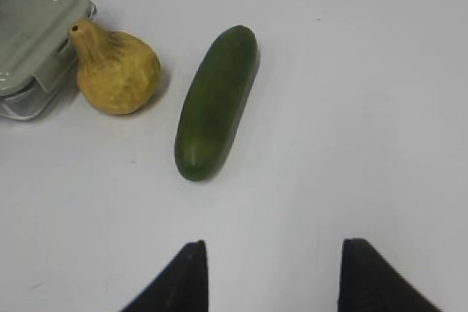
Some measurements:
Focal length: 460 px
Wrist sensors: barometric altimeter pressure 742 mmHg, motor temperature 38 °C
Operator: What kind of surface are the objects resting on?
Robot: A plain white surface
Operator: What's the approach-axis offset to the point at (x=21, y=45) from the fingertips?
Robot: Approximately 12.2 in.
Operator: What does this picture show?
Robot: It shows a green cucumber and a yellow gourd-shaped object on a white surface, with part of a greyish container in the corner and two dark gripper fingers at the bottom edge.
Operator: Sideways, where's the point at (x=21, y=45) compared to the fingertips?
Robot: Left by 8.1 in.
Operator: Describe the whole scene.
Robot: A dark green cucumber lies on a plain white surface, with a yellow, gourd-shaped object to its left. Part of a greyish container is visible in the top left corner. Two dark gripper fingers reach in from the bottom edge, with nothing between them.
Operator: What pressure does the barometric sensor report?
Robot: The barometric sensor reports 742 mmHg.
